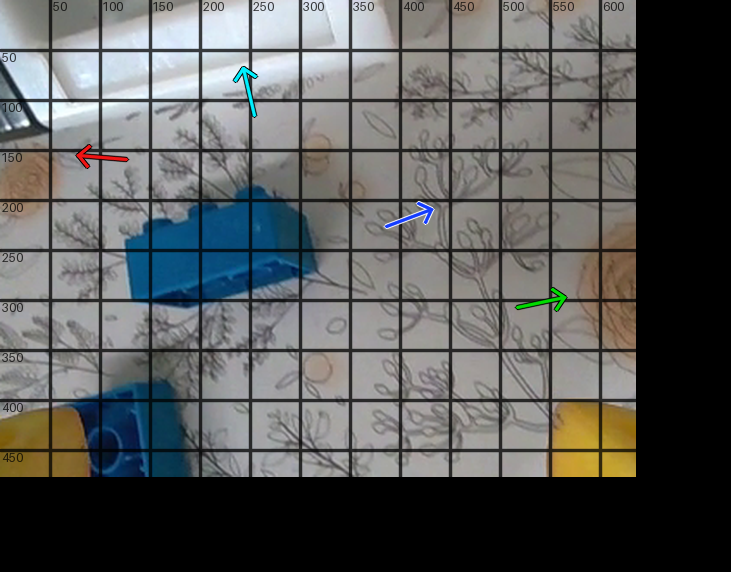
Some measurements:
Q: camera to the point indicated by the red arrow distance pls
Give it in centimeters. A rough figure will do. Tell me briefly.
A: Looks like 25cm.
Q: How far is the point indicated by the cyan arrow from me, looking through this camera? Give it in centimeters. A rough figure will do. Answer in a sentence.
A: It's roughly 20cm from the lens.
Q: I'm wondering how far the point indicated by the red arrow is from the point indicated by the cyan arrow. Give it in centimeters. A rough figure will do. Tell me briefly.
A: About 9cm, straight-line.
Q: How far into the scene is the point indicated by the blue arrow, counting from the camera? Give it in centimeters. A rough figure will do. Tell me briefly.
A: Roughly 20cm.
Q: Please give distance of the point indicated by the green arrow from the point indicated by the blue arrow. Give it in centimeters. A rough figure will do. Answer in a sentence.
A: It comes to 4cm.
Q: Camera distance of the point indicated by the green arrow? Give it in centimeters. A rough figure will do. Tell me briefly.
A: Somewhere near 19cm.
